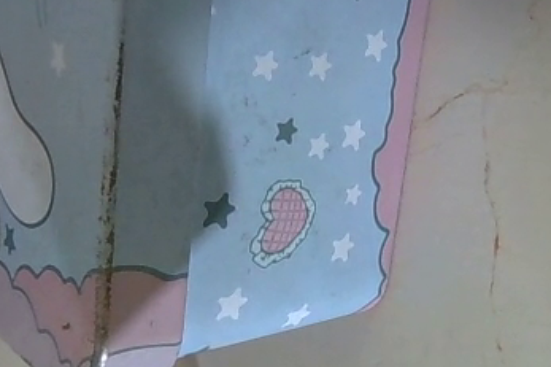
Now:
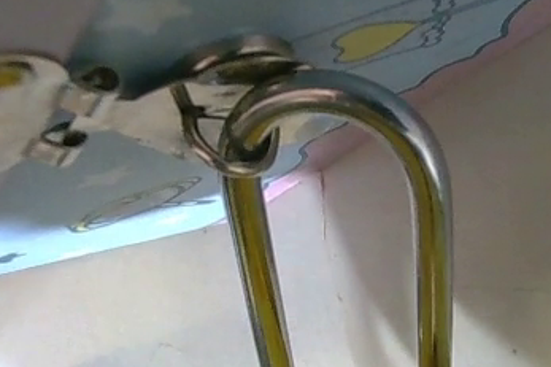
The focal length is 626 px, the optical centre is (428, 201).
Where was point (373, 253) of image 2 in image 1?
[550, 308]
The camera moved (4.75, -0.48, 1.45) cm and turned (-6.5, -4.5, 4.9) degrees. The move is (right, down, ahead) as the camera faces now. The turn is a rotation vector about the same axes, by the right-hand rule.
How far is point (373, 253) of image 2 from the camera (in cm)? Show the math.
Match in image 1: (550, 308)
Lens distortion: small
Corrected for the turn = (550, 308) rotated by (6.5, 4.5, -4.9) degrees = (606, 224)
Parallax in x = 606 - 373 = 233 px
Pixels from centre = 606 - 428 = 178 px
Depth = (focal length * move right - pixels from centre * move ahead) / parallax = (626 * 4.75 - 178 * 1.45) / 233 = (2973.5 - 258.1) / 233 = 2715.4 / 233 = 11.7 cm
